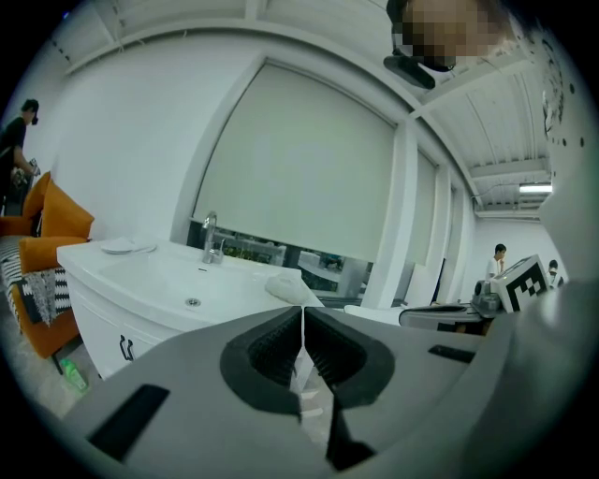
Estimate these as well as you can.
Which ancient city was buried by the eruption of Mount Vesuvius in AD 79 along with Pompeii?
Herculaneum was buried in the same eruption.
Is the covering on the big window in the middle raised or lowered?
It is lowered over most of the window, leaving a gap at the bottom.
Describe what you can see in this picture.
A fisheye view over a gripper's jaws shows a bright white room with a vanity basin and tap, a large window covering, an orange chair on the left, and a few people around the edges.
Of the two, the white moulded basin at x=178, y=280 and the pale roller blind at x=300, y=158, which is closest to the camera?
the white moulded basin
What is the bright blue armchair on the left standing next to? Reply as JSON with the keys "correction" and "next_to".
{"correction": "The armchair on the left is orange, not blue.", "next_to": "a white vanity unit with a basin"}
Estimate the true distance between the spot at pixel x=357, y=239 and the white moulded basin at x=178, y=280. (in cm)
122.3cm
